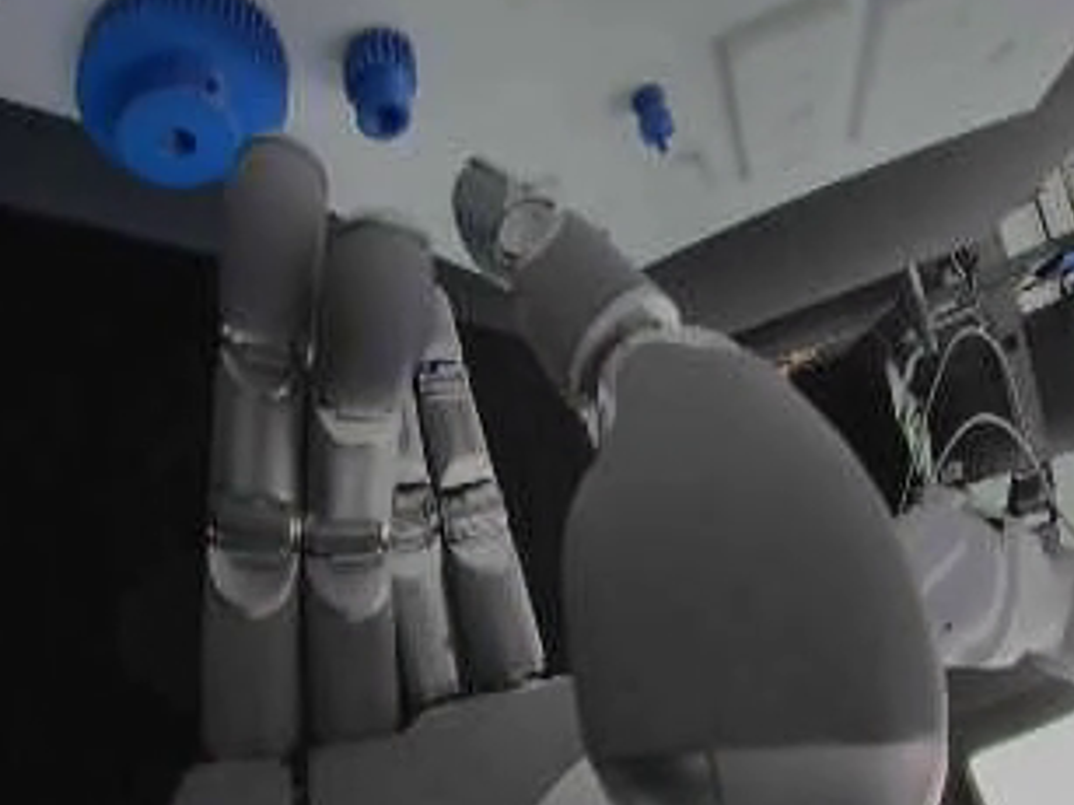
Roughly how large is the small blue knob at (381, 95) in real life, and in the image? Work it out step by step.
Actual size ≈ 2.6 cm
Edge pixels: (381, 29), (381, 138)
Size in pixels = 138 − 29 = 109 px
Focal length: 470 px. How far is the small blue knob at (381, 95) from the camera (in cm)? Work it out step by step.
Depth = focal length × actual size ÷ size in pixels = 470 × 2.6 ÷ 109 = 11.2 cm
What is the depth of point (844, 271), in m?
0.498
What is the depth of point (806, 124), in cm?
19.5
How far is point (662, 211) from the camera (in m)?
0.264
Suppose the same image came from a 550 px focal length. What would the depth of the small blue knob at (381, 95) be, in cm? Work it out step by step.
Depth = focal length × actual size ÷ size in pixels = 550 × 2.6 ÷ 109 = 13.1 cm
